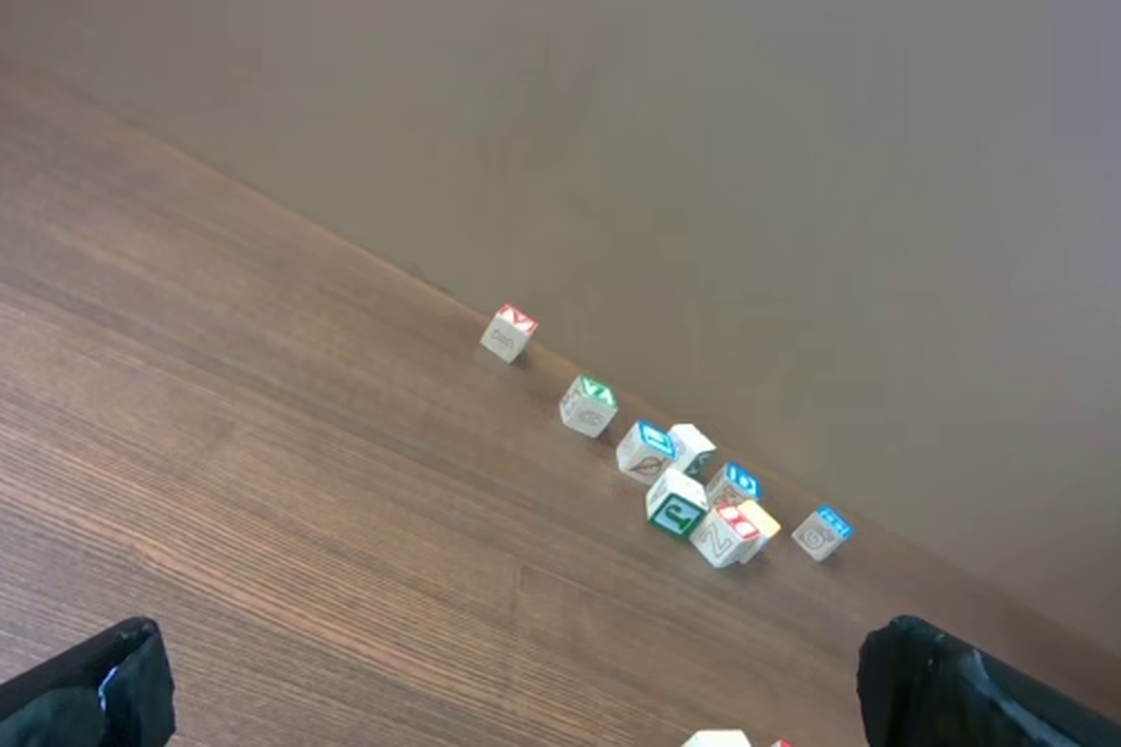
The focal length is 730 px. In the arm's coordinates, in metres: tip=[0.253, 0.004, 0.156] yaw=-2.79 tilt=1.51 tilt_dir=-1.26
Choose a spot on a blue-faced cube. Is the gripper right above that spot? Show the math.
Blue-faced cube: pixel (673, 496)
Spot straight below the gripper: below the picture
Gap right in the picture ~ 0.193 m
Gap up in the picture ~ 0.321 m
Picture right, in the arm's axes = (cos(yaw), sin(yaw)) = (cos(-2.79), sin(-2.79)) = (-0.939, -0.344)
Picture up, in the arm's axes = (-sin(yaw), cos(yaw)) = (0.344, -0.939)
Move = gap right * picture right + gap up * picture up = 0.193 * (-0.939, -0.344) + 0.321 * (0.344, -0.939) = (-0.071, -0.368) m
New position = tip + move = (0.253, 0.004) + (-0.071, -0.368) = (0.182, -0.364) m
Distance to move = sqrt((-0.071)**2 + (-0.368)**2) = 0.375 m
Lined up (within 0.02 m)? 0.375 >= 0.02, so no
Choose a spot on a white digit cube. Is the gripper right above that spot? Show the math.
White digit cube: pixel (588, 400)
Spot straight below the gripper: below the picture
Gap right in the picture ~ 0.132 m
Gap up in the picture ~ 0.397 m
Picture right, in the arm's axes = (cos(yaw), sin(yaw)) = (cos(-2.79), sin(-2.79)) = (-0.939, -0.344)
Picture up, in the arm's axes = (-sin(yaw), cos(yaw)) = (0.344, -0.939)
Move = gap right * picture right + gap up * picture up = 0.132 * (-0.939, -0.344) + 0.397 * (0.344, -0.939) = (0.013, -0.418) m
New position = tip + move = (0.253, 0.004) + (0.013, -0.418) = (0.266, -0.414) m
Distance to move = sqrt(0.013**2 + (-0.418)**2) = 0.418 m
Lined up (within 0.02 m)? 0.418 >= 0.02, so no
